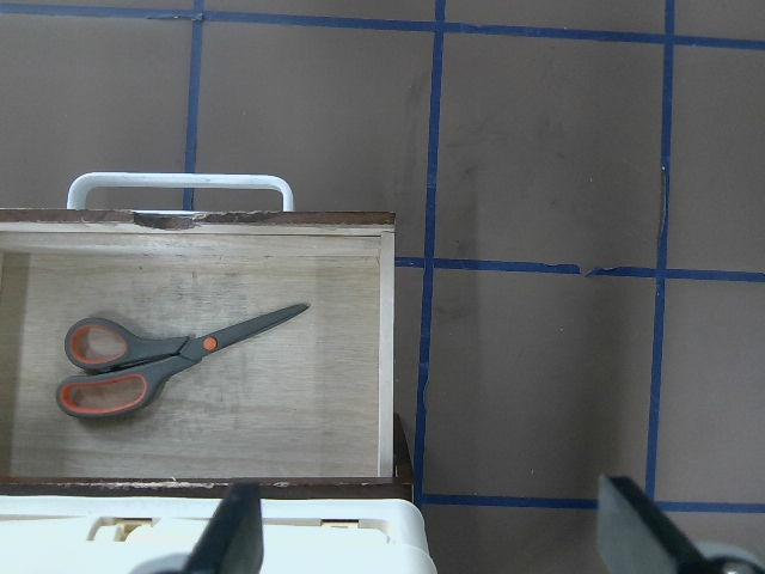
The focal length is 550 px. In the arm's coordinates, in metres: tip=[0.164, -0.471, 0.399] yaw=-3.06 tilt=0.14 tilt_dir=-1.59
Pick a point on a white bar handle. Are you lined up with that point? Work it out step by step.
White bar handle: pixel (86, 182)
Spot straight below the gripper: (393, 364)
Gap right in the picture ≈ -0.233 m
Gap up in the picture ≈ 0.153 m
Picture right, in the arm's axes = (cos(yaw), sin(yaw)) = (cos(-3.06), sin(-3.06)) = (-0.997, -0.082)
Picture up, in the arm's axes = (-sin(yaw), cos(yaw)) = (0.082, -0.997)
Move = gap right · picture right + gap up · picture up = -0.233 · (-0.997, -0.082) + 0.153 · (0.082, -0.997) = (0.245, -0.133) m
Goal = tip + move = (0.164, -0.471) + (0.245, -0.133) = (0.409, -0.604) m
Distance to move = √(0.245² + (-0.133)²) = 0.279 m
Lined up (within 0.02 m)? 0.279 ≥ 0.02, so no
